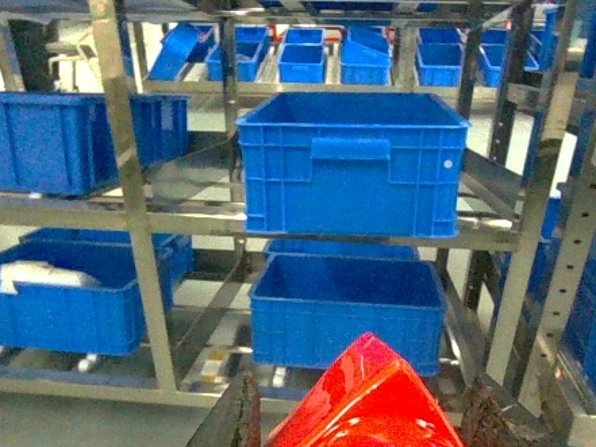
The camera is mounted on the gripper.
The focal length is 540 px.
At what distance from the camera does pixel (8, 338) appear?
=> 49.8 inches.
nearer the camera? pixel (542, 100) or the shelf at (133, 227)
=> Pixel (542, 100).
Please report the distance between the lens and pixel (331, 340).
=> 46.2 inches.
Check if pixel (184, 150) is closer to camera than pixel (130, 178). Return a boolean.
=> False
Of pixel (414, 185) and pixel (330, 413), which one is farther from the camera?
=> Pixel (414, 185).
How far is the shelf at (133, 227) from pixel (414, 185)?
=> 19.4 inches.
